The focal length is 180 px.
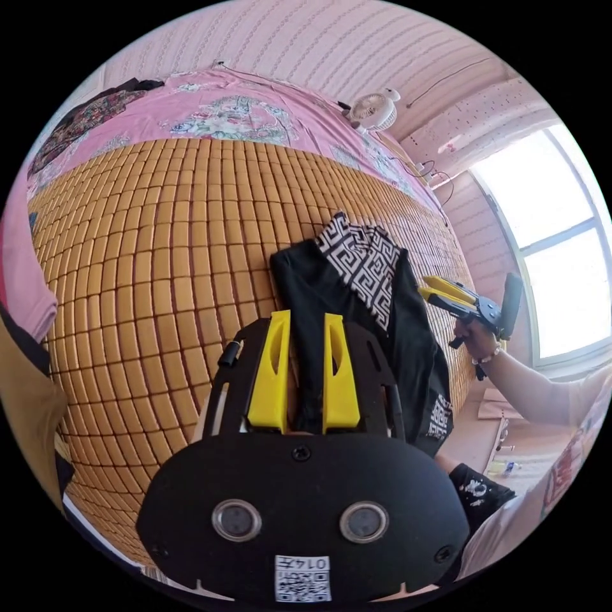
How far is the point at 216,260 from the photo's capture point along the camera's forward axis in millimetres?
188

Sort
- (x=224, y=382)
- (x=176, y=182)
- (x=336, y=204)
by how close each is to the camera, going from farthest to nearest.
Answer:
(x=336, y=204), (x=176, y=182), (x=224, y=382)

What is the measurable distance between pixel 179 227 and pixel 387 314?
1.111 ft

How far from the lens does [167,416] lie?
12.8 cm

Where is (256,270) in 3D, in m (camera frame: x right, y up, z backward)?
(-0.062, 0.051, -0.210)

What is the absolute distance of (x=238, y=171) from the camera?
0.226 meters

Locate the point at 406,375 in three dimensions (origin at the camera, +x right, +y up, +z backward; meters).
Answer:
(0.183, -0.117, -0.291)

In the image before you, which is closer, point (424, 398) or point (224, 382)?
point (224, 382)

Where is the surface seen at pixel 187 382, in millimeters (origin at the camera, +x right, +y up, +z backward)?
(-120, -70, -147)

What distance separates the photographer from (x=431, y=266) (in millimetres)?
467

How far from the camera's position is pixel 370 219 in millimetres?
352

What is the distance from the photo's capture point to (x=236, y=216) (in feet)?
0.691

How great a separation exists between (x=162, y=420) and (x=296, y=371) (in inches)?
6.29

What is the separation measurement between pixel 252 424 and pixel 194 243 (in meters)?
0.204

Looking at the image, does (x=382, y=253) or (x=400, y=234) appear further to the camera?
(x=400, y=234)

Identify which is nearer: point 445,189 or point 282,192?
point 282,192

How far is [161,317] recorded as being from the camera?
0.483 feet

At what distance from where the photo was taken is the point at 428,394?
0.990 ft

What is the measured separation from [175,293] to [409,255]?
484 millimetres

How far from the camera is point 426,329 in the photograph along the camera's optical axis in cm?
34.6

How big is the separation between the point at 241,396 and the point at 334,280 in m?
0.211

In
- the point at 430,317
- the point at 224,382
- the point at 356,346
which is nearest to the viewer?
the point at 224,382

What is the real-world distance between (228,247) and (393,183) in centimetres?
64.2
